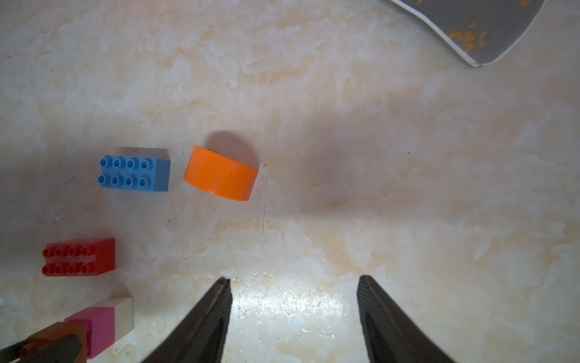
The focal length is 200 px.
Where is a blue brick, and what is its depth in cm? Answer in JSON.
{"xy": [127, 173], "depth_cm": 20.9}
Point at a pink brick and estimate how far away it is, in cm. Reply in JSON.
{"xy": [97, 318], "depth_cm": 18.5}
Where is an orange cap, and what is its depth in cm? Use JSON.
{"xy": [216, 174], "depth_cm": 17.6}
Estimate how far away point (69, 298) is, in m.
0.232
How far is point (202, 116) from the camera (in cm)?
22.1
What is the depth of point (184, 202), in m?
0.218
